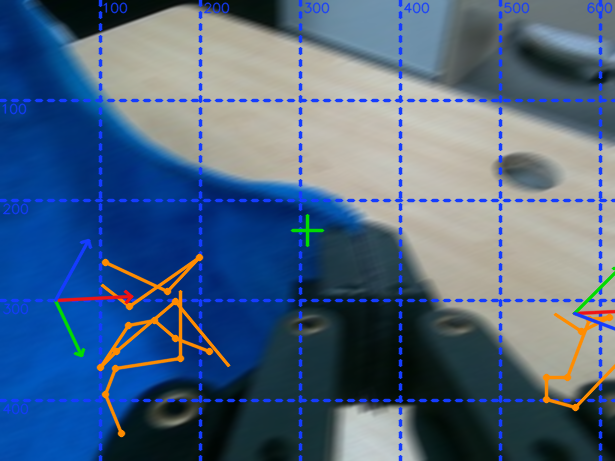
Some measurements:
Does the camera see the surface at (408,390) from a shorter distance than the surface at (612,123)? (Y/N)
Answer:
Y
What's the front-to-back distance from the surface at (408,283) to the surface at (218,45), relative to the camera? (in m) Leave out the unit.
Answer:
0.450
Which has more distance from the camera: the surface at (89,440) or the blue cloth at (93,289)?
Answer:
blue cloth at (93,289)
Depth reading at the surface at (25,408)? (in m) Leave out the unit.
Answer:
0.218
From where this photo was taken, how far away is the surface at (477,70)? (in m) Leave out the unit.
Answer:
1.677
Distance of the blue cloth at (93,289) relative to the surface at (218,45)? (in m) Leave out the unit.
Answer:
0.383
